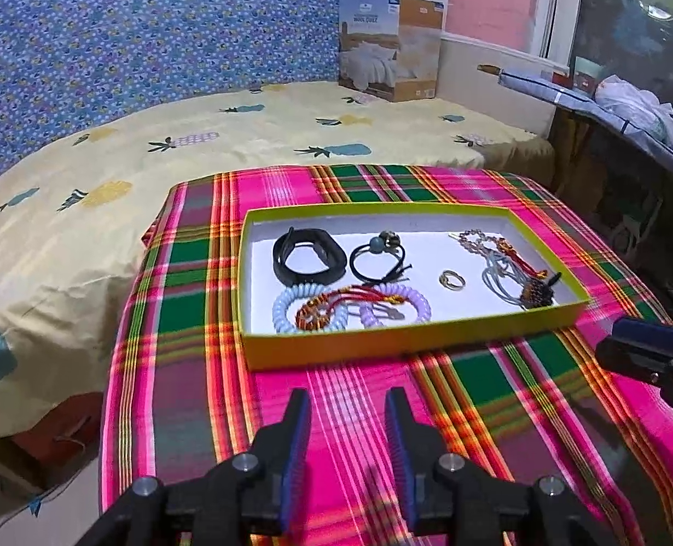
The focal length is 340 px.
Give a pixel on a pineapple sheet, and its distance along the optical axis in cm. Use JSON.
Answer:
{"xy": [132, 182], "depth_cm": 59.6}

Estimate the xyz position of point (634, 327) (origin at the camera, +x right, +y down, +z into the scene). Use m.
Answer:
(0.174, 0.025, 0.137)

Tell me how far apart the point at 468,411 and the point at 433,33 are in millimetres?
1613

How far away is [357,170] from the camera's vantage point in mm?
452

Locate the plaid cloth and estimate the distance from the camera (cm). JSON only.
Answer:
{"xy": [220, 373], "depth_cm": 19.6}

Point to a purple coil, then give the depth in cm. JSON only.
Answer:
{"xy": [419, 306], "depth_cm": 24.4}

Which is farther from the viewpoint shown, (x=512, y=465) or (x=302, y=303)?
(x=302, y=303)

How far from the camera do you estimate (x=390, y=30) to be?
1.139m

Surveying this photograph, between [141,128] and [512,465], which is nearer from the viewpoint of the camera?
[512,465]

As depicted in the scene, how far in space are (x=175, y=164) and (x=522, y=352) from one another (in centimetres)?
73.0

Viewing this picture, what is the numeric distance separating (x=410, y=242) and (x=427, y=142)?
0.655 metres

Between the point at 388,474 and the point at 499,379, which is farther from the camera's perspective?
the point at 499,379

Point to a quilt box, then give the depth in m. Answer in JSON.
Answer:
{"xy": [389, 56], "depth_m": 1.224}

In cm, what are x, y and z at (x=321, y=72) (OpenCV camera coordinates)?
(-8.0, -100.7, 146.6)

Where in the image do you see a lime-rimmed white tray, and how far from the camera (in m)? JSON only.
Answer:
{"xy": [406, 340], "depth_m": 0.204}

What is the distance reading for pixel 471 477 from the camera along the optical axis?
0.215ft

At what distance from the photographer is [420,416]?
183mm

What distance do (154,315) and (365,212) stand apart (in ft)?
0.684

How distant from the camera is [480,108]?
131.3 centimetres

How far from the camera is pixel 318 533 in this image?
12.8 centimetres

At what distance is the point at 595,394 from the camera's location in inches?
7.62

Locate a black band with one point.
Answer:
[305,258]

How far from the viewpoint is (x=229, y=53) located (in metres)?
1.145
